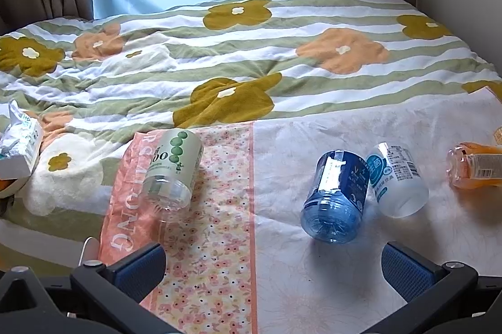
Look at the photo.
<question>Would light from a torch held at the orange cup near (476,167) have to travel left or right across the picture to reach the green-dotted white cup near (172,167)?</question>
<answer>left</answer>
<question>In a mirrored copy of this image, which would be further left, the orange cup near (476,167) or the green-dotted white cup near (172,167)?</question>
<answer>the orange cup</answer>
